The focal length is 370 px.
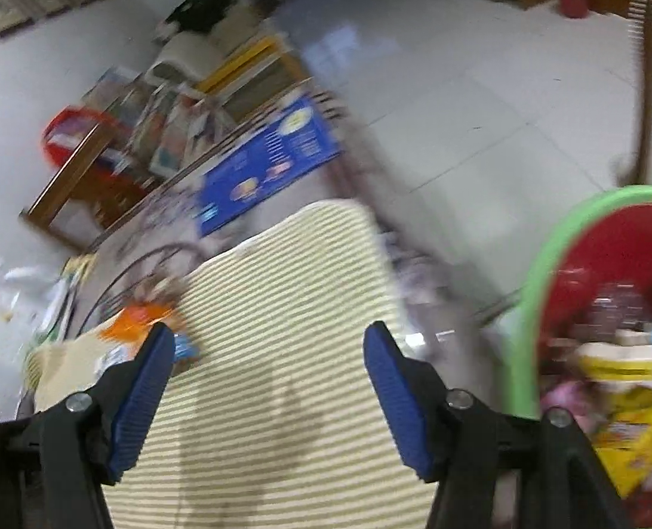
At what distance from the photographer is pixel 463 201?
1285 mm

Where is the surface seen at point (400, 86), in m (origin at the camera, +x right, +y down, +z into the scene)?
(0.454, -0.988, 1.885)

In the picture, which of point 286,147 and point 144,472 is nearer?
point 144,472

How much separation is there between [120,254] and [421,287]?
0.656 m

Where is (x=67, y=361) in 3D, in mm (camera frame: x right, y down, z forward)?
(-503, 209, 582)

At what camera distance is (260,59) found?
1839 millimetres

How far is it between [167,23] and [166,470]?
11.595 feet

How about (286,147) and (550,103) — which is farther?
(550,103)

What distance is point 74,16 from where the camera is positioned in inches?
56.74

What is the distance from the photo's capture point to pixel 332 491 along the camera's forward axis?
0.258 metres

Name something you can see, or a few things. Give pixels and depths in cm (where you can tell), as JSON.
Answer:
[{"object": "yellow bag", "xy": [642, 433]}, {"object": "cloth", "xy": [284, 427], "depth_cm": 31.4}, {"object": "orange wrapper", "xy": [135, 319], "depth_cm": 41.4}]

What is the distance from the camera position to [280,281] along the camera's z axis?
0.420 m

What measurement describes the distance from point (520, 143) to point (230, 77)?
1589 mm

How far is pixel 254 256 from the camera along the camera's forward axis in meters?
0.469

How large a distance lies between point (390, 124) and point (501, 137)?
60.1 cm

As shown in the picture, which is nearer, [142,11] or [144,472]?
[144,472]

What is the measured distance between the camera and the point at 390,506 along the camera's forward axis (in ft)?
0.753

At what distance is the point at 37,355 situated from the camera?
58.3 centimetres
